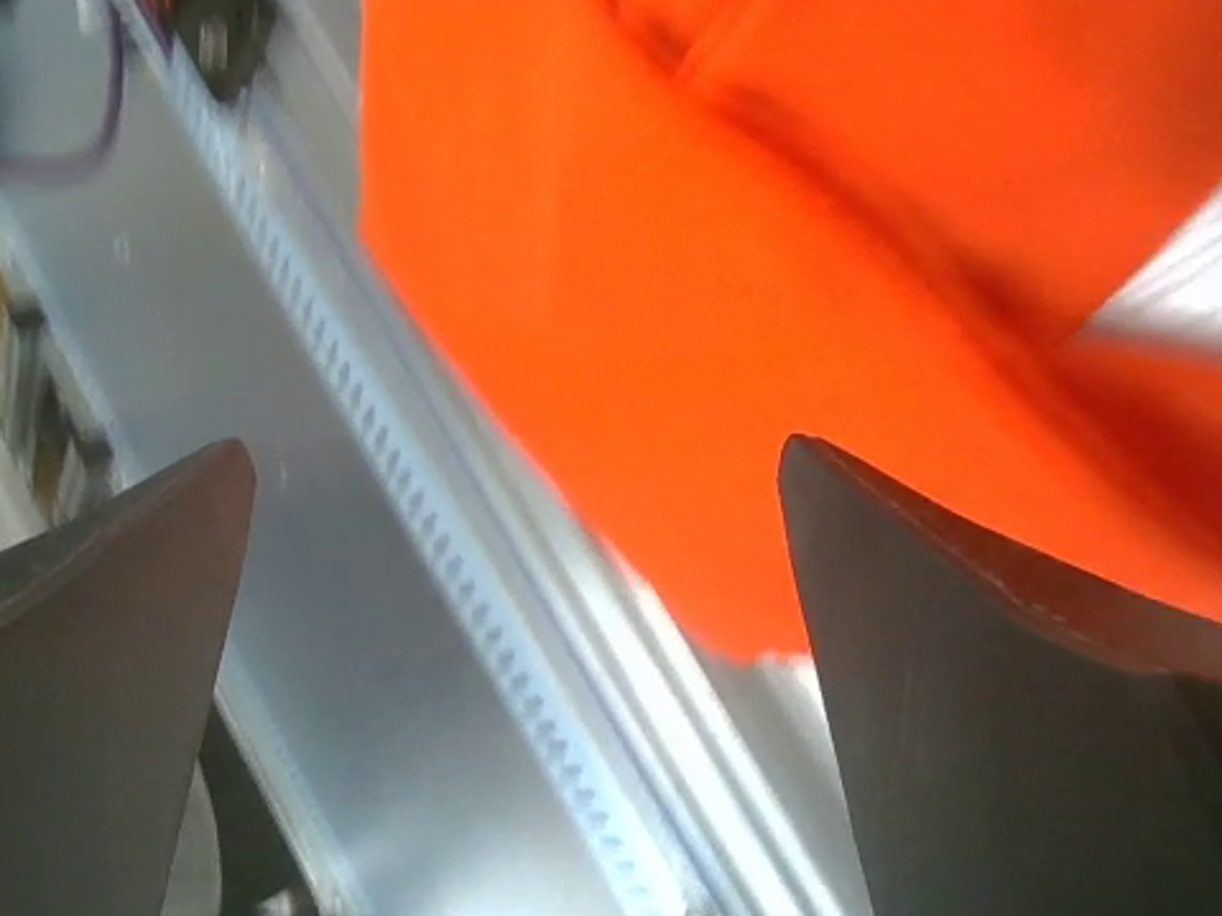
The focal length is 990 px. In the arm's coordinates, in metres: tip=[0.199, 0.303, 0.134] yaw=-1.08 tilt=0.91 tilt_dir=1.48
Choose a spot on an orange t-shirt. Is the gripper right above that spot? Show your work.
Orange t-shirt: pixel (845, 77)
Where the gripper would land: (878, 276)
Gap right in the image ≈ -0.015 m
Gap up in the image ≈ 0.040 m
Image right, in the arm's axes = (cos(yaw), sin(yaw)) = (cos(-1.08), sin(-1.08)) = (0.471, -0.882)
Image up, in the arm's axes = (-sin(yaw), cos(yaw)) = (0.882, 0.471)
Move = gap right · image right + gap up · image up = -0.015 · (0.471, -0.882) + 0.040 · (0.882, 0.471) = (0.028, 0.032) m
Target = tip + move = (0.199, 0.303) + (0.028, 0.032) = (0.227, 0.335) m
Distance to move = √(0.028² + 0.032²) = 0.043 m
Lined up (within 0.02 m)? 0.043 ≥ 0.02, so no
